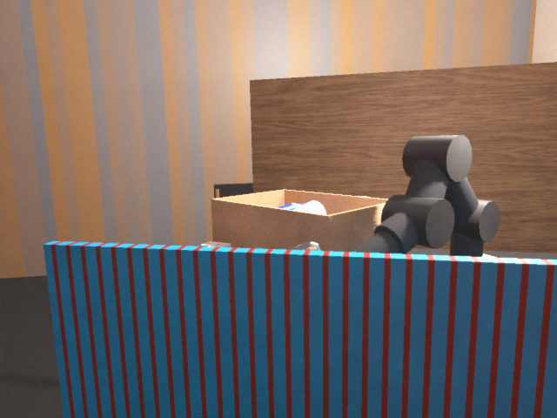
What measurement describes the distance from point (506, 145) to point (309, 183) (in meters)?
0.696

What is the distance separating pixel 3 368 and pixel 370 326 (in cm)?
227.3

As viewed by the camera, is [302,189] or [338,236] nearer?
[338,236]

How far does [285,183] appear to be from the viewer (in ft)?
5.120

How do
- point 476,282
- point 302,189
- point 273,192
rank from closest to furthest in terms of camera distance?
1. point 476,282
2. point 273,192
3. point 302,189

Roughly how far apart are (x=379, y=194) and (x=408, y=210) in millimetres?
876

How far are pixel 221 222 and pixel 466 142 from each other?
22.50 inches

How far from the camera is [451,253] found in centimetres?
80.0

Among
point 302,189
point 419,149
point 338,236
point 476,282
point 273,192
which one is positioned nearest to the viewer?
point 476,282

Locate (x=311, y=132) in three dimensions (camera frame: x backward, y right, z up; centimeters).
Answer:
(-150.7, 12.4, 28.9)

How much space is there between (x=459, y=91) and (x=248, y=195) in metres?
0.851

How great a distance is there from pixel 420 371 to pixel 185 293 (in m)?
0.309

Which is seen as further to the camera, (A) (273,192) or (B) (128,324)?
(A) (273,192)

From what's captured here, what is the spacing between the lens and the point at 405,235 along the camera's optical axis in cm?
60.7

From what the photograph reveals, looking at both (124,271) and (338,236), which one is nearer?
(124,271)

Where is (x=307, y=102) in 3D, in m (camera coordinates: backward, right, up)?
(-1.491, 0.109, 0.400)

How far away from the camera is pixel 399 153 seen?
1.449 m

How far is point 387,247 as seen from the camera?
1.973 ft

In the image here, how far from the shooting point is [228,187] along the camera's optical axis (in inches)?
104.10

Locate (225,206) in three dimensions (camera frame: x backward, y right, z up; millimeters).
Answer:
(-958, -127, 5)

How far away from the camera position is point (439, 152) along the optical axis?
2.152 feet

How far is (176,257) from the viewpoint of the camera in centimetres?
52.2

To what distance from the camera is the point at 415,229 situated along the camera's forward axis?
0.617 metres
